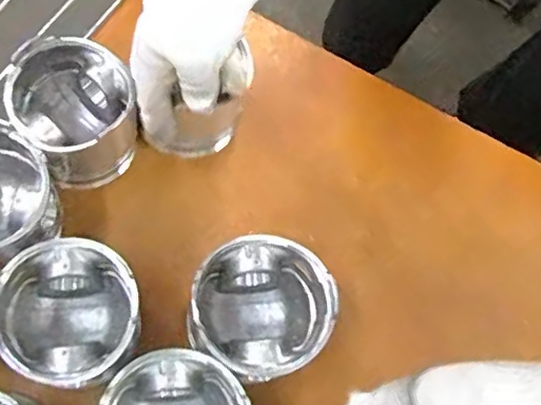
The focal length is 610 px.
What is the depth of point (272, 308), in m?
0.378
